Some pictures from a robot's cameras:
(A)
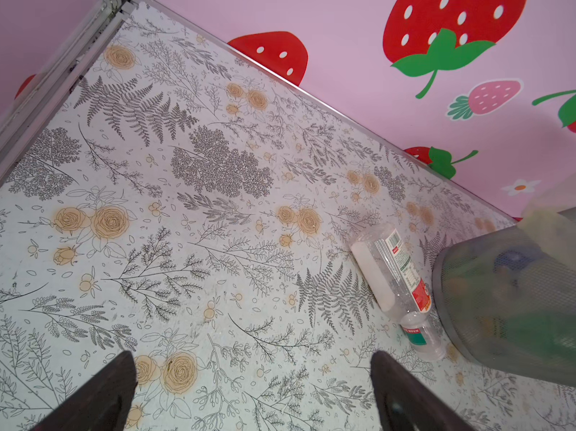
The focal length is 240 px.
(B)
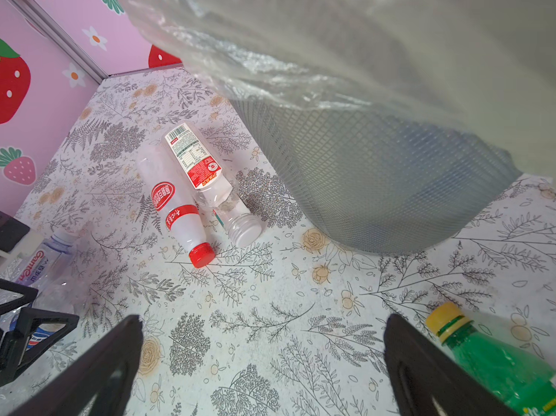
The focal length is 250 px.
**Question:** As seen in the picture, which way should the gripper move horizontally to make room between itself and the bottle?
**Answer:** right

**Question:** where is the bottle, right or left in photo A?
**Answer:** right

